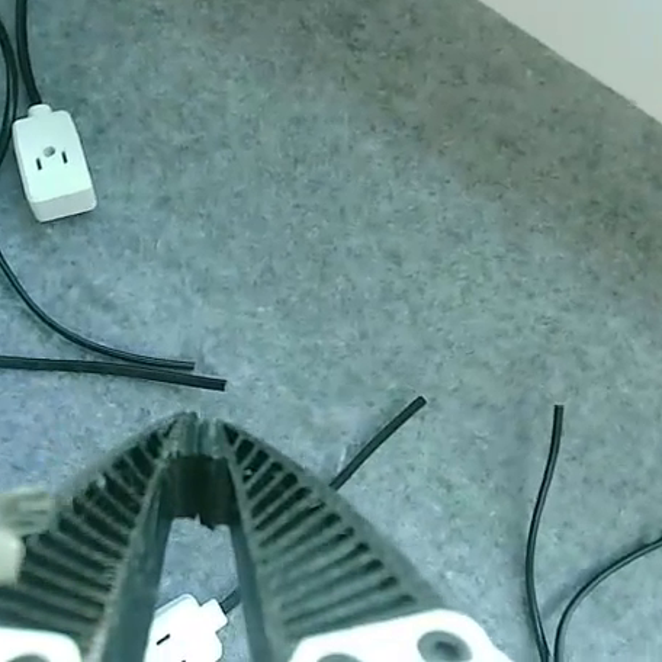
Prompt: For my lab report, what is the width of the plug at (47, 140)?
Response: 31 millimetres

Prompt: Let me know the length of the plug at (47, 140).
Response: 61 millimetres

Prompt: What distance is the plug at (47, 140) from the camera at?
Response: 324 millimetres

